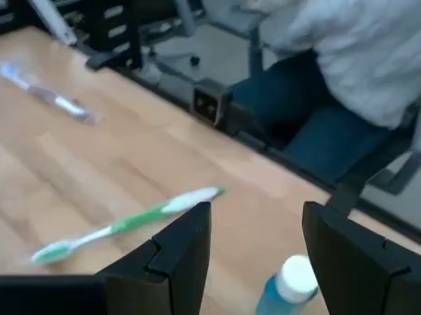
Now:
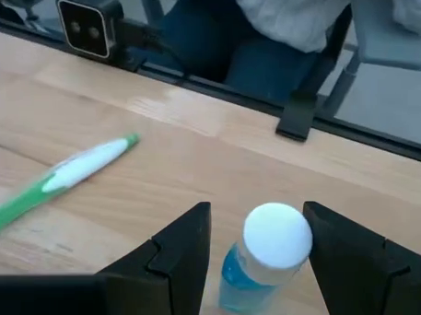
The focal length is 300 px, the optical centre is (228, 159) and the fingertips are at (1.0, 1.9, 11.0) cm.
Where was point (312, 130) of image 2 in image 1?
[354, 209]
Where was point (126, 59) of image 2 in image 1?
[227, 126]
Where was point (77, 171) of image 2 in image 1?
[182, 204]
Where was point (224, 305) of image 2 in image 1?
out of view
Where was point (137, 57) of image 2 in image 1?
[235, 127]
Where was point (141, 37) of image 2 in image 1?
[241, 118]
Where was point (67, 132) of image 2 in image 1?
[180, 174]
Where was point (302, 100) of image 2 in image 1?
[351, 186]
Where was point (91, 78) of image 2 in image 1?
[202, 137]
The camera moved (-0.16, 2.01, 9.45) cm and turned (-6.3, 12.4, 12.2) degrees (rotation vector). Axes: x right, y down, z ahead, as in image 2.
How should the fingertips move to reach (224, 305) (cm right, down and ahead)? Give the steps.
Same point in image 1: out of view, so can't triangulate
Estimated depth ~ 15.5 cm
Right of the camera = (x - centre x) * depth / focal length = (224 - 228) * 15.5 / 300 = -0.2 cm
Down from the camera = (y - centre y) * depth / focal length = (305 - 159) * 15.5 / 300 = 7.5 cm
From the fingertips = (right, down, depth) - fingertips = (-0.2, 7.5, 15.5) - (1.0, 1.9, 11.0) = (-1.2, 5.6, 4.5) cm
Between the fingers? no
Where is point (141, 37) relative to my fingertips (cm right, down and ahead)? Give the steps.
Same point in image 1: (241, 118)
Lens distortion: small
Corrected for the turn = (241, 118) rotated by (6.3, -12.4, -12.2) degrees = (163, 88)
Disparity in y = 88 - 37 = 51 px
Pixels from centre = 88 - 159 = -71 px
Depth = (focal length * move down - pixels from centre * move ahead) / disparity = (300 * 2.01 - (-71) * 9.45) / 51 = (603 - (-670.95)) / 51 = 1273.95 / 51 = 25.0 cm
Right of the camera = (x - centre x) * depth / focal length = (141 - 228) * 25.0 / 300 = -7.2 cm
Down from the camera = (y - centre y) * depth / focal length = (37 - 159) * 25.0 / 300 = -10.2 cm
From the fingertips = (right, down, depth) - fingertips = (-7.2, -10.2, 25.0) - (1.0, 1.9, 11.0) = (-8.2, -12.1, 14.0) cm
Between the fingers? no
